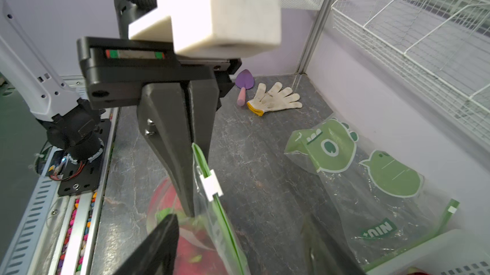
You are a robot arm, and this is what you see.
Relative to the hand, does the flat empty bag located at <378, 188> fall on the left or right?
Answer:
right
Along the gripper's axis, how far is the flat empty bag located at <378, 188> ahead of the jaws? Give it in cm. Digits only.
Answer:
23.0
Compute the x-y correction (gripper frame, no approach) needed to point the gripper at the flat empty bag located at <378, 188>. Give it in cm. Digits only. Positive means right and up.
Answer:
28.4, -20.9
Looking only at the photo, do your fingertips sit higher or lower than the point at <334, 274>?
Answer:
higher
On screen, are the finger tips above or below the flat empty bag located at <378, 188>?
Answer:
below
